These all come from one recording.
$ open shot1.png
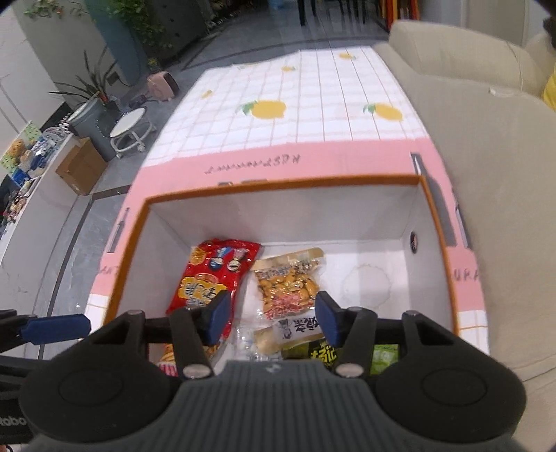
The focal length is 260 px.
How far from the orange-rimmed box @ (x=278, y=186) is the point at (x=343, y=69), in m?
0.527 meters
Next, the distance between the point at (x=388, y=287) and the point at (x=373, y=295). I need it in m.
0.021 meters
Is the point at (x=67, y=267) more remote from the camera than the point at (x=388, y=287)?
yes
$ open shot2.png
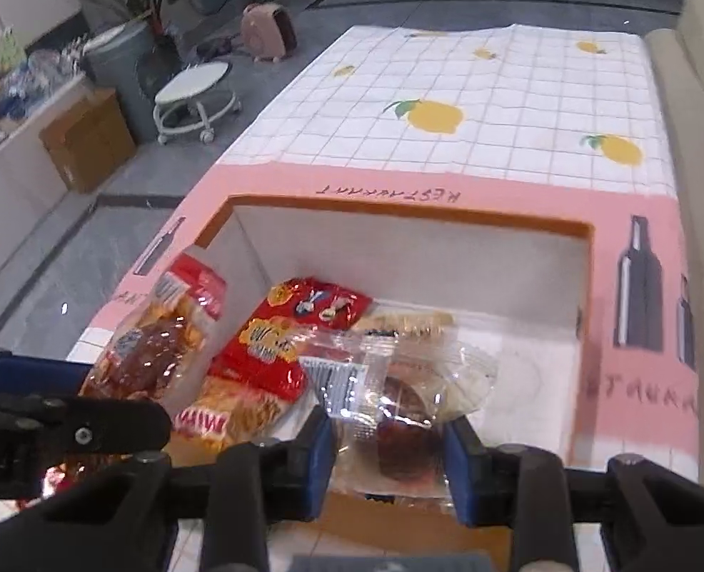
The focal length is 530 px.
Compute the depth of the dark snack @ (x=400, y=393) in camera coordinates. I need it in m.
0.137 meters
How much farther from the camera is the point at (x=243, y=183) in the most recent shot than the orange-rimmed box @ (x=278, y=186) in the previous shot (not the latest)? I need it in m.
0.425 meters
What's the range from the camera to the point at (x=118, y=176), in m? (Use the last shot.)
1.631 meters
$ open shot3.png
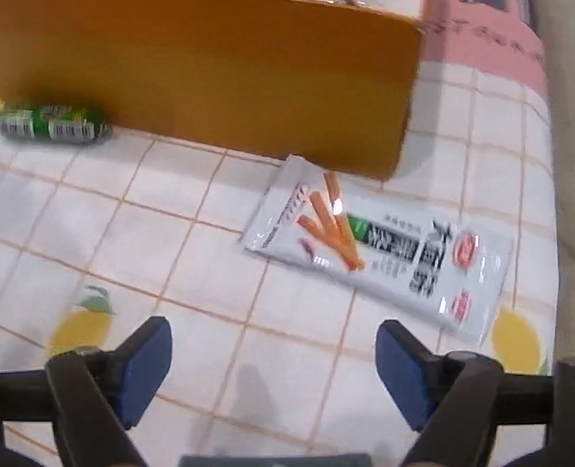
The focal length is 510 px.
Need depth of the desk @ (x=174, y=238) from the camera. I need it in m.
0.280 meters
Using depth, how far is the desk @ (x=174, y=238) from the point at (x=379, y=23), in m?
0.157 meters
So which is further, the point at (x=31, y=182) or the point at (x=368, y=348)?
the point at (x=31, y=182)
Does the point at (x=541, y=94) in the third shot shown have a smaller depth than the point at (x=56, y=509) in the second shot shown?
no
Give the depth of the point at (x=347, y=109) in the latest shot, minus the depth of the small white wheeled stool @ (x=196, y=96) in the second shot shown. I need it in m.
-1.292 meters
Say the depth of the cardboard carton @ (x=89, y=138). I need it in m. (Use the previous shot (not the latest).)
1.553 meters
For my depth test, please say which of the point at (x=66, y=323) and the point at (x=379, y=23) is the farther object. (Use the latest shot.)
the point at (x=66, y=323)
